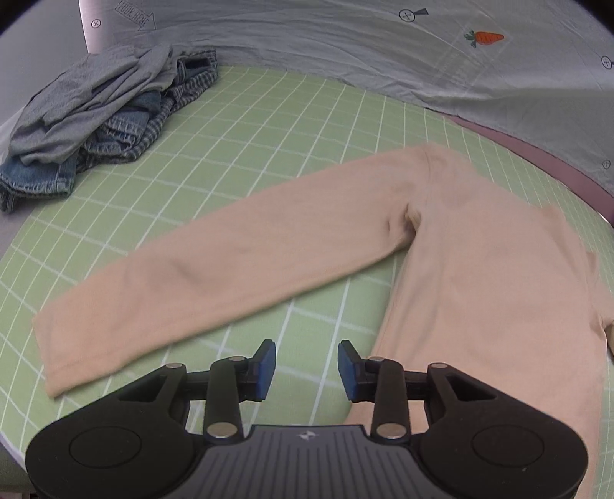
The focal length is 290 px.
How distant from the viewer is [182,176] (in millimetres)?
279

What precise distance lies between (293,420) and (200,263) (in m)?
0.145

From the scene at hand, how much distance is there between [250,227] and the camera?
25.2 cm

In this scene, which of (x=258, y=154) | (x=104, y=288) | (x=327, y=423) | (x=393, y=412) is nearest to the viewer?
(x=393, y=412)

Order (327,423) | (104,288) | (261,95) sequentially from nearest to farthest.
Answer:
(327,423) < (104,288) < (261,95)

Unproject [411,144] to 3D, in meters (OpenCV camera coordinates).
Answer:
(0.152, -0.196, 0.360)

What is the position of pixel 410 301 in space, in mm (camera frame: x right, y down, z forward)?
(85, 18, 221)

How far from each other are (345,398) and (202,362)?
0.345ft

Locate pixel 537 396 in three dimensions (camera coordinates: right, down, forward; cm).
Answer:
(22.5, 11.3, 19.3)

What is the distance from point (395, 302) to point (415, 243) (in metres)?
0.054

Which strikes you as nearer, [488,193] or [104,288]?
[104,288]

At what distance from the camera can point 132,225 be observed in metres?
0.242

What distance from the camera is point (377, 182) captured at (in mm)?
302

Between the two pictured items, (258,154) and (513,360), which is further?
(258,154)

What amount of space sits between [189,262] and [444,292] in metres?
0.228

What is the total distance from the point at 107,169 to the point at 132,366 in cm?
25.8

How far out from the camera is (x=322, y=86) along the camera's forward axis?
0.426m

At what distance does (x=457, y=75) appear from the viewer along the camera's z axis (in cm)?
36.4

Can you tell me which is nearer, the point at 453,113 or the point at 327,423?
the point at 327,423

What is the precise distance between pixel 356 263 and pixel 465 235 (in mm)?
143

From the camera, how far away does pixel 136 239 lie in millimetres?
234

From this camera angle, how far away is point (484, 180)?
347mm

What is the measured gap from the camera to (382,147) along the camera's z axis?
34.3cm
